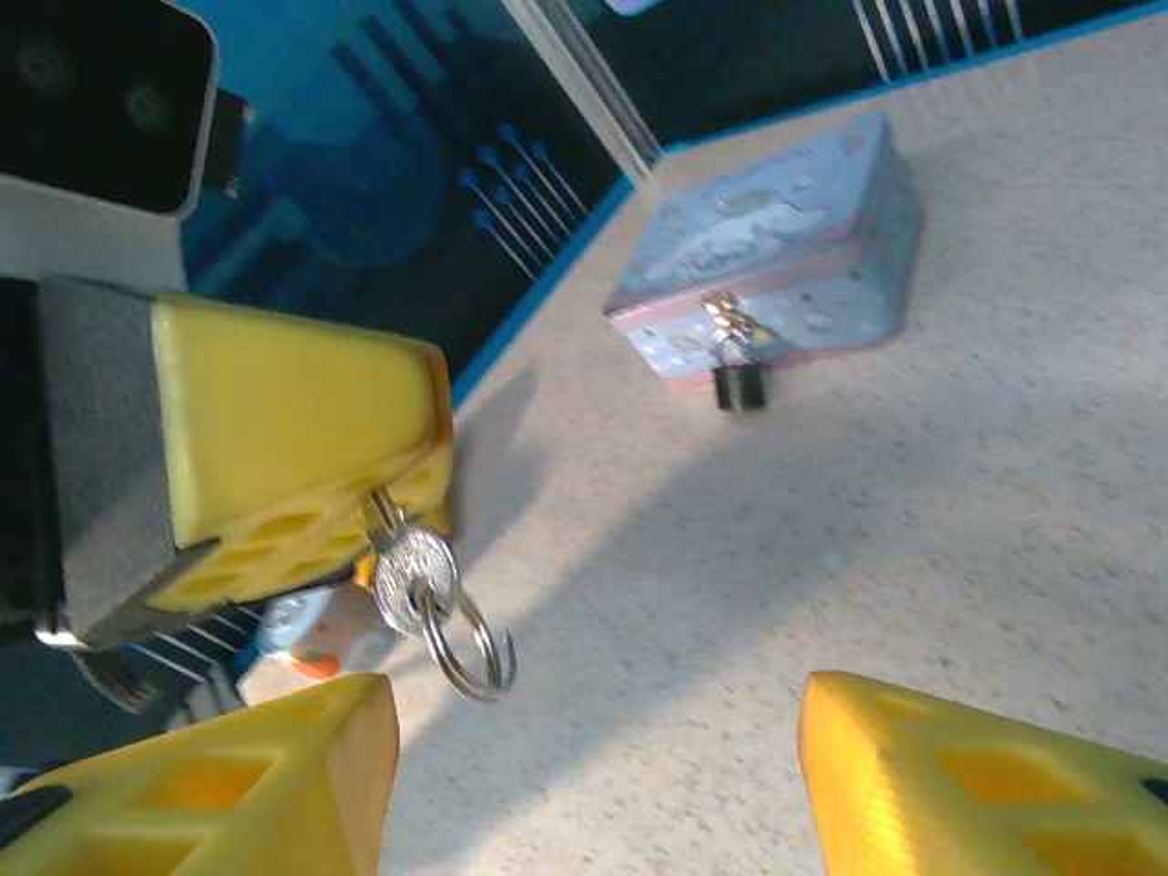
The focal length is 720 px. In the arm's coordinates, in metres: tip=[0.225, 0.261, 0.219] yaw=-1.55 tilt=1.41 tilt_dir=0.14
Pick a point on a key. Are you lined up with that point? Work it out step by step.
Key: at (413, 577)
Spot straight below the gripper: below the image
Offset right in the image ≈ -0.021 m
Offset up in the image ≈ 0.020 m
Image right, in the arm's axes = (cos(yaw), sin(yaw)) = (cos(-1.55), sin(-1.55)) = (0.021, -1.000)
Image up, in the arm's axes = (-sin(yaw), cos(yaw)) = (1.000, 0.021)
Move = offset right × image right + offset up × image up = -0.021 × (0.021, -1.000) + 0.020 × (1.000, 0.021) = (0.020, 0.021) m
Goal = tip + move = (0.225, 0.261) + (0.020, 0.021) = (0.245, 0.282) m
Length of the move = √(0.020² + 0.021²) = 0.029 m
Lined up (within 0.02 m)? 0.029 ≥ 0.02, so no
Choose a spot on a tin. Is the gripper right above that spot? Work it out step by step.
Tin: at (785, 238)
Spot straight below the gripper: below the image
Offset right in the image ≈ 0.046 m
Offset up in the image ≈ 0.332 m
Image right, in the arm's axes = (cos(yaw), sin(yaw)) = (cos(-1.55), sin(-1.55)) = (0.021, -1.000)
Image up, in the arm's axes = (-sin(yaw), cos(yaw)) = (1.000, 0.021)
Move = offset right × image right + offset up × image up = 0.046 × (0.021, -1.000) + 0.332 × (1.000, 0.021) = (0.333, -0.039) m
Goal = tip + move = (0.225, 0.261) + (0.333, -0.039) = (0.558, 0.222) m
Length of the move = √(0.333² + (-0.039)²) = 0.335 m
Lined up (within 0.02 m)? 0.335 ≥ 0.02, so no
